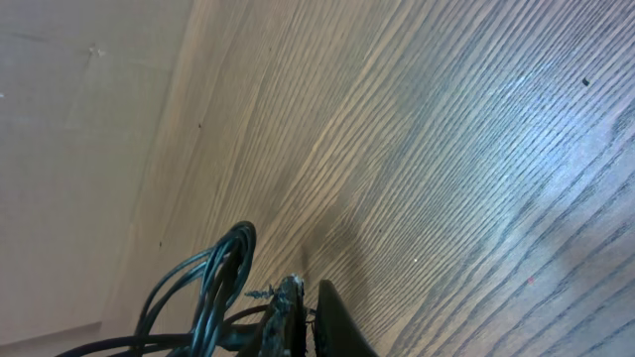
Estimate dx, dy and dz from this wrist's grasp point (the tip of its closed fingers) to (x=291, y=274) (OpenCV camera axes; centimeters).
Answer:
(-2.5, 6.9, 24.8)

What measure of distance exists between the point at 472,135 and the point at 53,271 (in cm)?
90.5

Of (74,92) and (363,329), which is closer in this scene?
(363,329)

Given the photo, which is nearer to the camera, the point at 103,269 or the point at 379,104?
the point at 379,104

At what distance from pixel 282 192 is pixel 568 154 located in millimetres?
251

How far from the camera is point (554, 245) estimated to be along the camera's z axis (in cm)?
18.2

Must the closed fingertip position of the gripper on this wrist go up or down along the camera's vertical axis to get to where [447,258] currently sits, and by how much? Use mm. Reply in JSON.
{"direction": "down", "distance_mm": 22}

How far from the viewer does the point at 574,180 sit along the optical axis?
0.176 meters

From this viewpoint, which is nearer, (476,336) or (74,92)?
(476,336)

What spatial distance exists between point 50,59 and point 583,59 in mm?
624

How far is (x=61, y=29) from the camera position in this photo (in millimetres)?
455

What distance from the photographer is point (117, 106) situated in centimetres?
56.6

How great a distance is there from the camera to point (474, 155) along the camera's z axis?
0.212 meters

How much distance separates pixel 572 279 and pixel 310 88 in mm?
254

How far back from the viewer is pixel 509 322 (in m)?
0.198

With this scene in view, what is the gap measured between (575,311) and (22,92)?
688 mm

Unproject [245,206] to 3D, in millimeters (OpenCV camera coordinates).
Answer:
(-87, 37, 404)

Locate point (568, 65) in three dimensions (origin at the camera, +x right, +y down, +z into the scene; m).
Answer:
(0.141, -0.062, 0.178)

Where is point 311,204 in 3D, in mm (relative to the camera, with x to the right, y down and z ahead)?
(-4, 28, 322)

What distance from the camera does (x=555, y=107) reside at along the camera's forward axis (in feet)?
0.596

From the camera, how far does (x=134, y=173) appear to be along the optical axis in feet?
2.205

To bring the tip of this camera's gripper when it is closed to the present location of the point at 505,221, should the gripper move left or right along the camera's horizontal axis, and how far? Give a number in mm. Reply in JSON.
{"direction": "right", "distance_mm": 119}

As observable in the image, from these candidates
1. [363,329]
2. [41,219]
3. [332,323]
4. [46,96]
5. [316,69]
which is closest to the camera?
[332,323]

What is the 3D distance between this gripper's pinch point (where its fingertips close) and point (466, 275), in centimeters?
16.2

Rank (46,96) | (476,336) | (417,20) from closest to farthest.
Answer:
(476,336)
(417,20)
(46,96)

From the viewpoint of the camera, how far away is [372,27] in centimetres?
27.0

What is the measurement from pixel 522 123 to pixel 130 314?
2.827 ft
